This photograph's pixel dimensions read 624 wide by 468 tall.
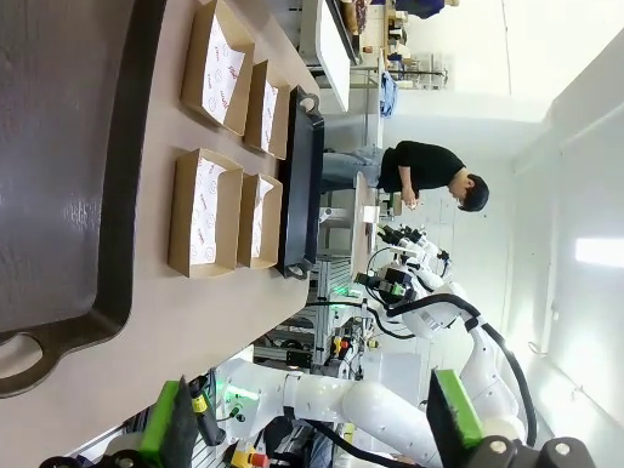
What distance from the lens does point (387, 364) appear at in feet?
8.694

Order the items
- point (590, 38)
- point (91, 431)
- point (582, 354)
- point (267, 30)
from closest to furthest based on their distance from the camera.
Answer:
point (91, 431) < point (267, 30) < point (582, 354) < point (590, 38)

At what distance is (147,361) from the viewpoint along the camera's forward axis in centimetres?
42.9

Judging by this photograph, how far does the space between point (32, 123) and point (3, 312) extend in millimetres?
133

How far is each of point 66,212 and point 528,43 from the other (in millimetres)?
4902

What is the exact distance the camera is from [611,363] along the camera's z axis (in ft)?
7.553

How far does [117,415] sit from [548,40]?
16.289 ft

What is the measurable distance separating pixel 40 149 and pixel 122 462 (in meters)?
0.262

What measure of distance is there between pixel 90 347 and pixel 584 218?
11.651ft

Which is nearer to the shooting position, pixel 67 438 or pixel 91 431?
pixel 67 438

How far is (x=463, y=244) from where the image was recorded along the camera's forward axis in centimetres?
473.7

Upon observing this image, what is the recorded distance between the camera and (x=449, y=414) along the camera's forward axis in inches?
4.35

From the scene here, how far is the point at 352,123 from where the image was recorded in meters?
3.979

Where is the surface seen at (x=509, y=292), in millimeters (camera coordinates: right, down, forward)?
(2240, 664, 4629)

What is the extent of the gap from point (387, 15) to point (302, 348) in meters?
3.706

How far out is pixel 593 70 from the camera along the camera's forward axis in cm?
282.2

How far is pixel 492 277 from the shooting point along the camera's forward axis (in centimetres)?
467.0

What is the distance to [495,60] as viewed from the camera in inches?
165.12

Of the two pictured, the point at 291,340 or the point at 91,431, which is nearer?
the point at 91,431

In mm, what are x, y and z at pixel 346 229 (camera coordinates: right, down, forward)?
(216, -27, 2739)

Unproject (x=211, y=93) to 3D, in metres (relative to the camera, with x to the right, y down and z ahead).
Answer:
(-0.127, -0.178, 0.531)

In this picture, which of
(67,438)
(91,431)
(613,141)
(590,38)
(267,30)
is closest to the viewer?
(67,438)

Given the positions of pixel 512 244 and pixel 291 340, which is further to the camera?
pixel 512 244
